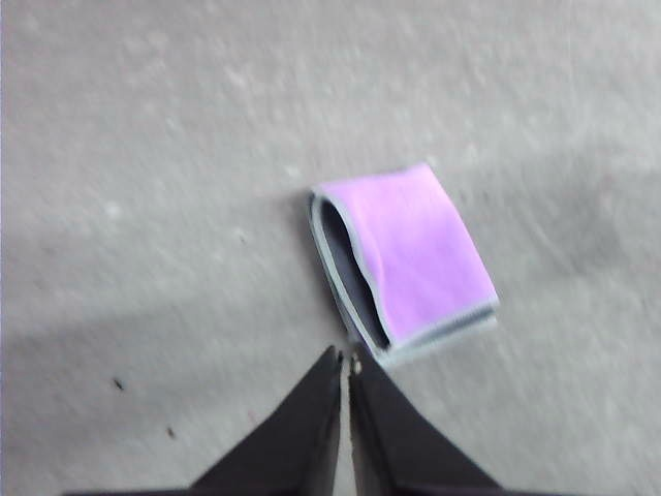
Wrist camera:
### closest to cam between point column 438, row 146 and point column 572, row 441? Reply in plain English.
point column 572, row 441

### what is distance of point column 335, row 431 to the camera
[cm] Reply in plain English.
I'd say 10.1 centimetres.

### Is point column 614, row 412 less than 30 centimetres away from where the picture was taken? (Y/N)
N

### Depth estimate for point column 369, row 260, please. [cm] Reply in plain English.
33.0 centimetres, roughly.

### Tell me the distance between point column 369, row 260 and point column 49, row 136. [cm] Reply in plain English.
About 22.6 centimetres, straight-line.

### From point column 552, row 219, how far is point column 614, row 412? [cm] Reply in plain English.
About 16.7 centimetres.

